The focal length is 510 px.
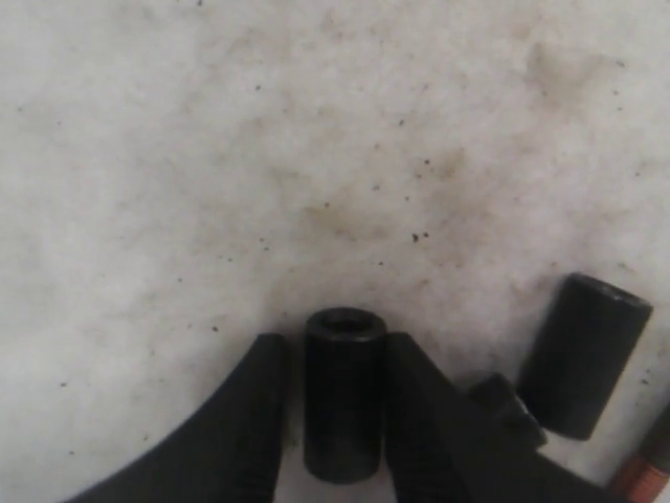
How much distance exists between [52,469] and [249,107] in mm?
96

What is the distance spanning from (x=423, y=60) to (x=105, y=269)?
0.081 meters

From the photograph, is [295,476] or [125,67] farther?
[295,476]

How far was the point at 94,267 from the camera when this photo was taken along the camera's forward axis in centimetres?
11.1

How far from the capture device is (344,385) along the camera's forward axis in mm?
105

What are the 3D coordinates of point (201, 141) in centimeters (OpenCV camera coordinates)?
(-2.8, -1.8, 10.8)

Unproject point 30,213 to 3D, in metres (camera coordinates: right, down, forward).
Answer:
(-0.064, -0.003, 0.108)

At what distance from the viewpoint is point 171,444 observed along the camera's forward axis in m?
0.073

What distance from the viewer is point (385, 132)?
0.365 ft

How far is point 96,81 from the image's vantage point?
0.339 feet

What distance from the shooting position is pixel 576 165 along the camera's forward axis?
0.384 feet

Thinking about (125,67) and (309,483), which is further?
(309,483)

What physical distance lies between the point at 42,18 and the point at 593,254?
0.128 metres

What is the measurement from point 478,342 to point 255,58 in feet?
0.271

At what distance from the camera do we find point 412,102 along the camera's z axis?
110 millimetres

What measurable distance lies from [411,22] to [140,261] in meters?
0.077

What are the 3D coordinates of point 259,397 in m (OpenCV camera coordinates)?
(-0.013, 0.029, 0.088)

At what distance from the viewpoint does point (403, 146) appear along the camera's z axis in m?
0.112

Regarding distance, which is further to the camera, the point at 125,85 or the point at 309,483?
the point at 309,483

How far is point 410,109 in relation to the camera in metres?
0.111

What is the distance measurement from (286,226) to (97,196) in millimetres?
40
